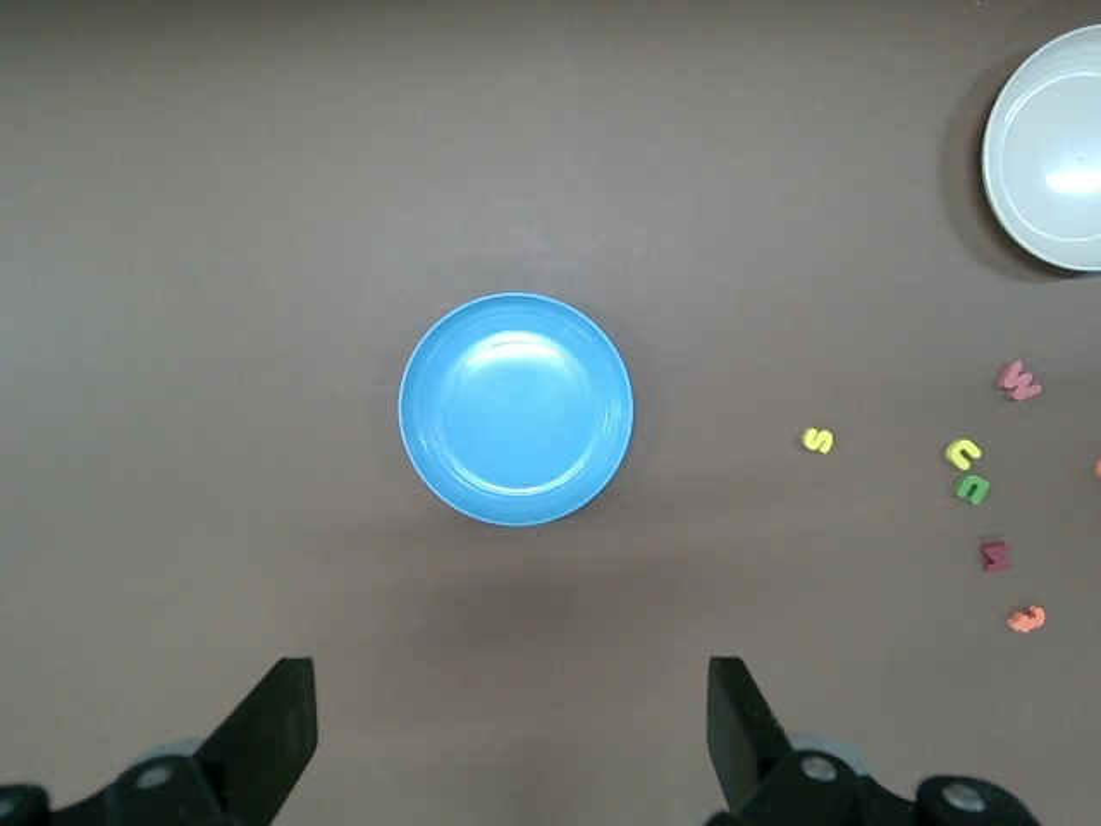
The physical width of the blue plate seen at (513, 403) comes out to 7.8 in.
